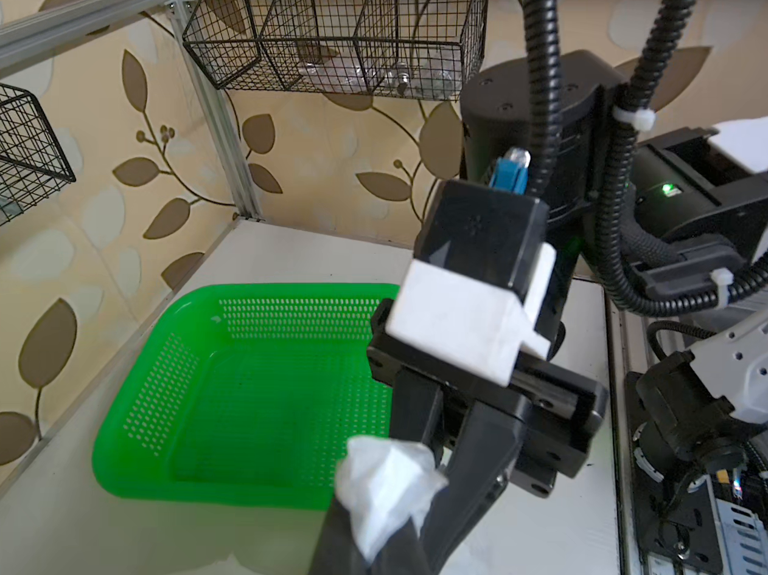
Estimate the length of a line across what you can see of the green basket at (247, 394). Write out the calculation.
Real size ~ 26.1 cm
Edges: (237, 504), (250, 284)
Apparent size = sqrt((250 - 237)**2 + (504 - 284)**2) = 220 px
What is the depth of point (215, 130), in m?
0.793
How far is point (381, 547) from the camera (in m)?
0.067
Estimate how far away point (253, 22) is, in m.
0.619
